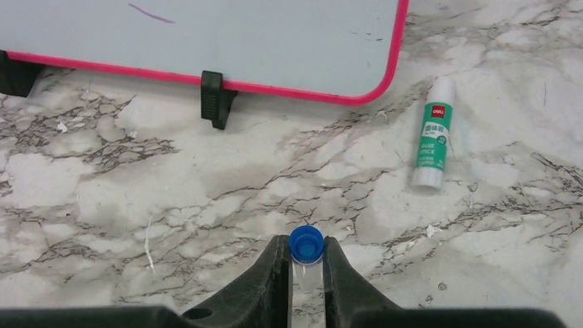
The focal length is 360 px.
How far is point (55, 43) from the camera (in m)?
0.239
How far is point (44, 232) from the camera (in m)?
0.248
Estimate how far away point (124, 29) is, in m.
0.227
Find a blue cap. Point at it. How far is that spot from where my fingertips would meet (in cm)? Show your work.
Where the fingertips would meet: at (308, 245), depth ≈ 14.9 cm
Blue cap: at (305, 236), depth ≈ 12.8 cm
Ahead = object depth - fingertip depth = 12.8 - 14.9 = -2.1 cm
Right of the fingertips ≈ 0.0 cm
Down from the fingertips ≈ -0.6 cm
Straight-line distance = sqrt(ahead^2 + right^2 + down^2) = sqrt((-2.1)^2 + 0.0^2 + (-0.6)^2) = 2.2 cm
